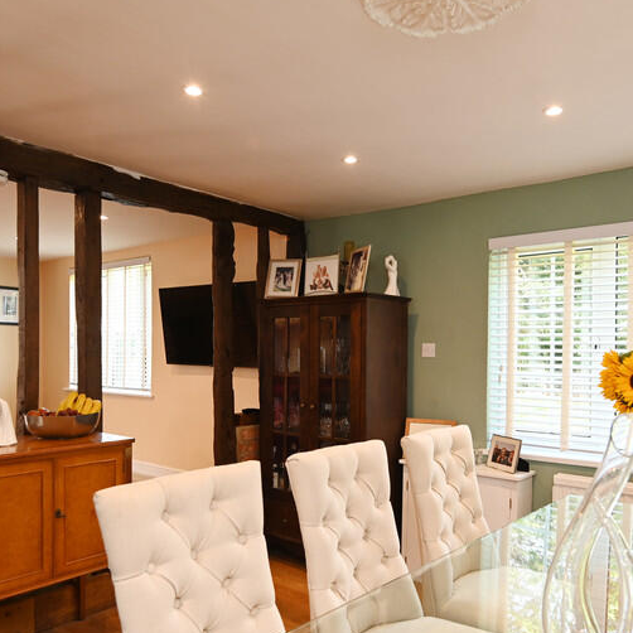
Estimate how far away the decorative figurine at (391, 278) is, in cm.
376.0
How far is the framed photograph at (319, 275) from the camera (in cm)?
390.0
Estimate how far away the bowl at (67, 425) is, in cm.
265.0
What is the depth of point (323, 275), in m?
3.88
